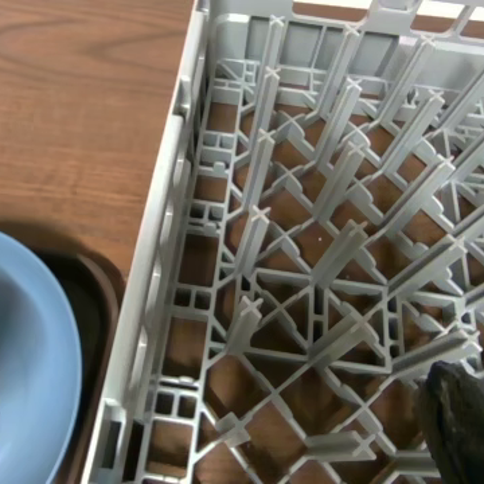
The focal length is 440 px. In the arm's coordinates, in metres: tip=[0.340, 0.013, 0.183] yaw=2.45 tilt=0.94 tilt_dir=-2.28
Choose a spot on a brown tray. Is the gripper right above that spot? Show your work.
Brown tray: at (85, 280)
Spot straight below the gripper: (194, 452)
Offset right in the picture ≈ -0.077 m
Offset up in the picture ≈ 0.107 m
Picture right, in the arm's axes = (cos(yaw), sin(yaw)) = (cos(2.45), sin(2.45)) = (-0.770, 0.638)
Picture up, in the arm's axes = (-sin(yaw), cos(yaw)) = (-0.638, -0.770)
Move = offset right × picture right + offset up × picture up = -0.077 × (-0.770, 0.638) + 0.107 × (-0.638, -0.770) = (-0.009, -0.132) m
Target = tip + move = (0.340, 0.013) + (-0.009, -0.132) = (0.331, -0.119) m
Length of the move = √((-0.009)² + (-0.132)²) = 0.132 m
Lined up (within 0.02 m)? 0.132 ≥ 0.02, so no
